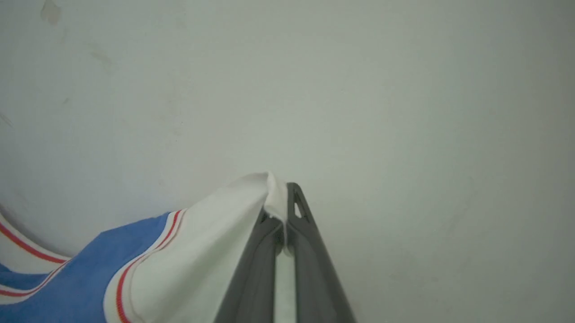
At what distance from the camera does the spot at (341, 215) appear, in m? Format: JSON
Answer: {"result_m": 0.155}
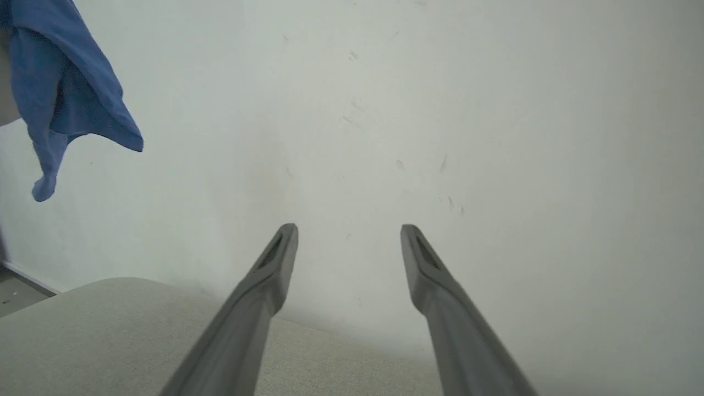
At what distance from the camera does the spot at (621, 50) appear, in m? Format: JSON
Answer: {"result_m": 0.287}
